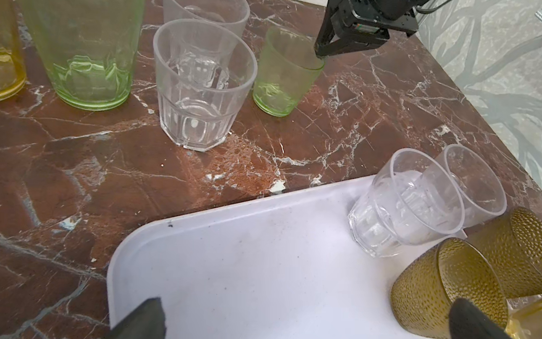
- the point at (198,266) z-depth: 24 centimeters.
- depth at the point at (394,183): 24 centimeters.
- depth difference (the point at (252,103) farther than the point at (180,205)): 10 centimeters.
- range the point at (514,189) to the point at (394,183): 42 centimeters.
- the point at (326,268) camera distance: 27 centimeters.
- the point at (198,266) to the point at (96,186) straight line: 10 centimeters.
